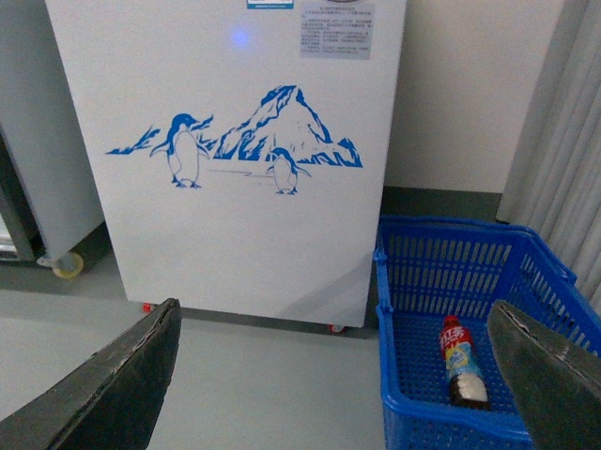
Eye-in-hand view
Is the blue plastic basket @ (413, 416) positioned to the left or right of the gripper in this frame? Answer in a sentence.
With respect to the fingers, the blue plastic basket is located on the right.
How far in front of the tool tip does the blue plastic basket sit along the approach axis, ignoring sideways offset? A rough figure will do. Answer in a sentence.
The gripper's remaining advance to be level with the blue plastic basket is 20 centimeters.
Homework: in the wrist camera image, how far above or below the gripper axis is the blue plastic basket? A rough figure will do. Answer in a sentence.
In the wrist camera image, the vertical offset of the blue plastic basket from the gripper's pointing line is 36 centimeters down.
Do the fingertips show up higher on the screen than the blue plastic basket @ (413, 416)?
Yes.
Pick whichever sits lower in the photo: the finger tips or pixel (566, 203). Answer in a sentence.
The finger tips are lower in the photo.
